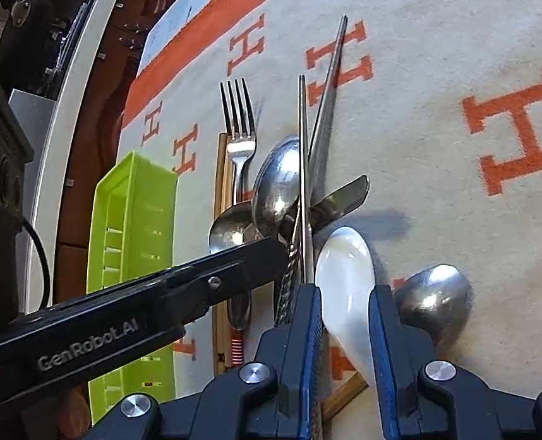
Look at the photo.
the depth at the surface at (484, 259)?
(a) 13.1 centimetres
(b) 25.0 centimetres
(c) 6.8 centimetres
a

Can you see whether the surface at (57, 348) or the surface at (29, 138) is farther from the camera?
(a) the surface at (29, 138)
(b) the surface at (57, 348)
a

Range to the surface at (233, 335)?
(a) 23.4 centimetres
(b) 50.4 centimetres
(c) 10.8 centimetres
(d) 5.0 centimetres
a

